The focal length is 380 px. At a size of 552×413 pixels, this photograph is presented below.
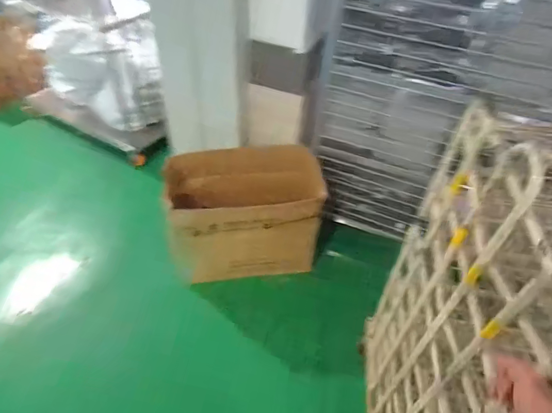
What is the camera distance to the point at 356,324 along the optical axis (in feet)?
6.391

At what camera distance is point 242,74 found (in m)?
1.770

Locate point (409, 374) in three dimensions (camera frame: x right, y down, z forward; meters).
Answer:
(0.343, 0.430, 0.979)

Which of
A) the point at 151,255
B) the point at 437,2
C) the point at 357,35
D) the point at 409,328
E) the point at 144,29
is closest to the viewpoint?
the point at 409,328

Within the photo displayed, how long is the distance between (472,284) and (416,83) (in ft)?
3.384

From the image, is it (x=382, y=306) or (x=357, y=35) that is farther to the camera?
(x=357, y=35)

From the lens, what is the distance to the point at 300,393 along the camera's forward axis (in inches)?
62.64

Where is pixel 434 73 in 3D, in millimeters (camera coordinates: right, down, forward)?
(599, -504, 1443)

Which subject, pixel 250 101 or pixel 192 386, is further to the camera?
pixel 250 101

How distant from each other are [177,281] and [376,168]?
1139 mm

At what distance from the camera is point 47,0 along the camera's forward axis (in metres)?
2.320

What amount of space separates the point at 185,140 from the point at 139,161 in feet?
2.016

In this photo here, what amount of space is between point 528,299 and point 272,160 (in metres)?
1.442

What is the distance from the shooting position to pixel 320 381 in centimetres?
161.6

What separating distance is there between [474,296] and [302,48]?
1276 mm

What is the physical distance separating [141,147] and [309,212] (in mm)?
1387

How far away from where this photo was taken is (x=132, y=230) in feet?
8.315

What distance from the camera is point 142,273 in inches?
98.75

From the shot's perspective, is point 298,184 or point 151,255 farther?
point 151,255

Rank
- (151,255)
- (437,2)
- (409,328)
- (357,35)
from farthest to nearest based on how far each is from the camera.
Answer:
(151,255), (357,35), (437,2), (409,328)

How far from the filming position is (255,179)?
189.4 cm

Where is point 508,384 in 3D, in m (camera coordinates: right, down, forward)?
(0.293, 0.224, 0.481)

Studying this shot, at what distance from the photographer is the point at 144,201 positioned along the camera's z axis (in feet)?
8.592
